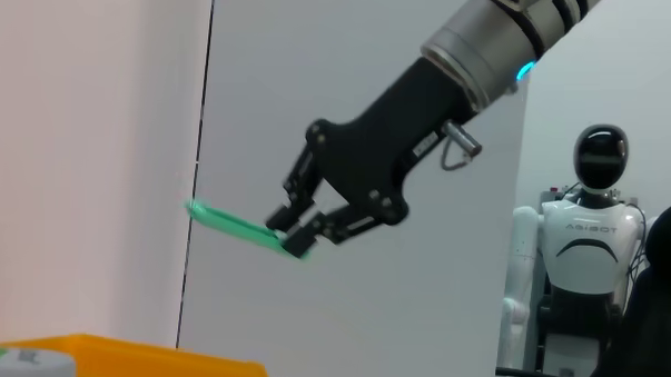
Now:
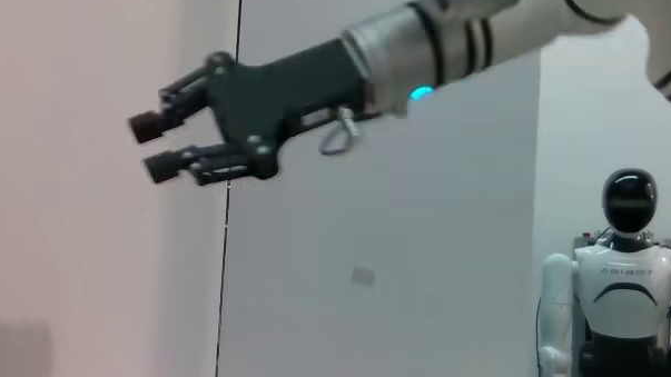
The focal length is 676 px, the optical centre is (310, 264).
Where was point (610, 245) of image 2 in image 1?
[577, 200]
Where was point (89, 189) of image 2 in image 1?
[52, 100]
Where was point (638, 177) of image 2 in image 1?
[611, 133]
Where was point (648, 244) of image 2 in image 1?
[614, 201]
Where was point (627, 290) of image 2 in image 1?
[589, 246]
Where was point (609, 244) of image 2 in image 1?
[576, 199]
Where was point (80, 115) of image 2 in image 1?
[45, 15]
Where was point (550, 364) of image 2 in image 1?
[509, 315]
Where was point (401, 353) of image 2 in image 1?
[374, 295]
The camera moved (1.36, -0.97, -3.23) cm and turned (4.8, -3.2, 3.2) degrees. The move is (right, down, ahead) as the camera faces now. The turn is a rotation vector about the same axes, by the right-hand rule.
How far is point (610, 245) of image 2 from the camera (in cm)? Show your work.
Same point in image 1: (577, 200)
Lens distortion: small
Corrected for the turn = (577, 200) rotated by (-4.8, 3.2, -3.2) degrees = (618, 240)
Shift in x = 618 - 610 = 8 px, too small to triangulate
Estimated depth: about 216.2 cm
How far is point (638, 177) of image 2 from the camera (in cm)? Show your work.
Same point in image 1: (611, 133)
Lens distortion: small
Corrected for the turn = (611, 133) rotated by (-4.8, 3.2, -3.2) degrees = (646, 170)
Shift in x = 646 - 638 = 8 px, too small to triangulate
Estimated depth: about 202.9 cm
